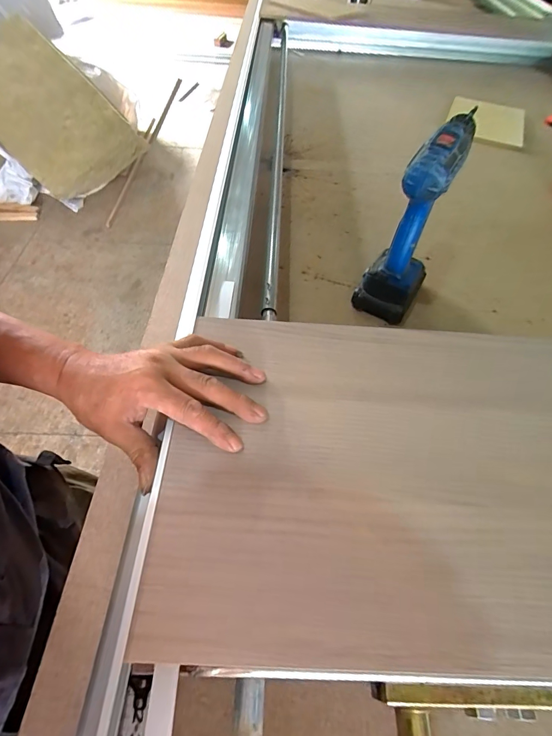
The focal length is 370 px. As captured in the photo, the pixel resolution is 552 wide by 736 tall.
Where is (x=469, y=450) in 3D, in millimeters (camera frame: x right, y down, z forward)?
(164, 70, 316)

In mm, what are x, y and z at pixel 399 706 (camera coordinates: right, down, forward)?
(79, 218, 240)

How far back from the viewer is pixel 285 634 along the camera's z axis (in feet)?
0.765

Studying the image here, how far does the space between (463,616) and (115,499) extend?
31.4cm

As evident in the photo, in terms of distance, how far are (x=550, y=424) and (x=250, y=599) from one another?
0.971 feet

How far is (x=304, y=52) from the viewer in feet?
4.044

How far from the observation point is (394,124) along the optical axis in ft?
3.631

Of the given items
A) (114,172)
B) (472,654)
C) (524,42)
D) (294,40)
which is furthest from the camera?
(114,172)

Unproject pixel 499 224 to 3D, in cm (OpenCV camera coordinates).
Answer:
(40.6, -26.0, 67.7)

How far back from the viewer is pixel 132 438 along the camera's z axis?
11.90 inches

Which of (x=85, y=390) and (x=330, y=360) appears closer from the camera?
(x=85, y=390)

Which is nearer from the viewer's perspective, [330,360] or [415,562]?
[415,562]

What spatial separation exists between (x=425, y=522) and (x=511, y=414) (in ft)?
0.464

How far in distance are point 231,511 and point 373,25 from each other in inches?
54.81

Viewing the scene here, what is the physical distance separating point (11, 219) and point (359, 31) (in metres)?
2.158

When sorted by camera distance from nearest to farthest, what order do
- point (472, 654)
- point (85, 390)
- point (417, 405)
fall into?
point (472, 654)
point (85, 390)
point (417, 405)

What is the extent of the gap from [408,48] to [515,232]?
914mm

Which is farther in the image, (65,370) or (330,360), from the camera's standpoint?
(330,360)

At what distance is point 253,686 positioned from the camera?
0.809 feet

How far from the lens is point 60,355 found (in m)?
0.324

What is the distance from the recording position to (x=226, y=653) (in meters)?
0.226

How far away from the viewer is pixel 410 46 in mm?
1170

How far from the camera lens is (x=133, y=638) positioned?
0.229 metres
